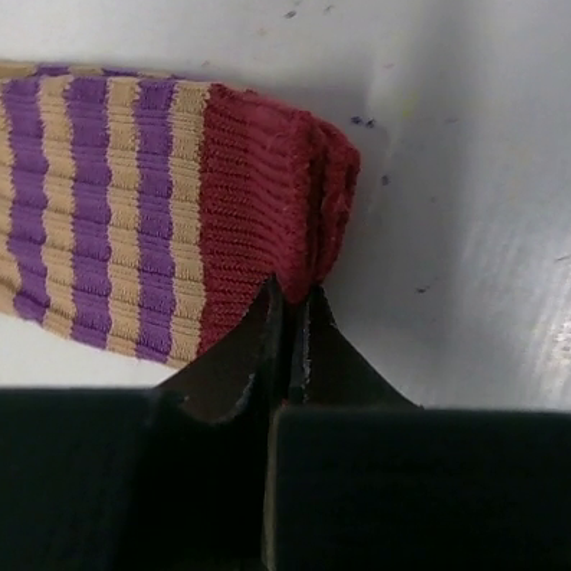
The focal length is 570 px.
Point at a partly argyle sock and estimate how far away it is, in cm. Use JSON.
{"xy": [112, 207], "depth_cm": 15.9}
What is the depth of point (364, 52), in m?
0.141
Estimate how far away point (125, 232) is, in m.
0.159
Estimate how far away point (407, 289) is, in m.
0.151
